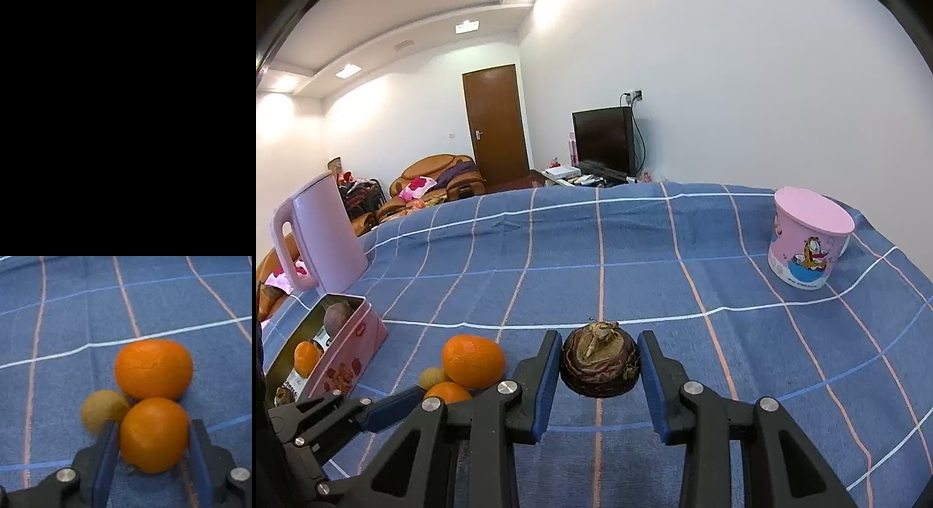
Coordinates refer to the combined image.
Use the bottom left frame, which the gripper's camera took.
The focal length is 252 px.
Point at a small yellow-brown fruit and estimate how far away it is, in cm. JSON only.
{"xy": [103, 409], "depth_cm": 13.2}
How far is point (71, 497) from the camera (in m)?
0.070
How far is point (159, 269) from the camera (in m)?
0.284
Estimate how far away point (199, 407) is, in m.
0.156
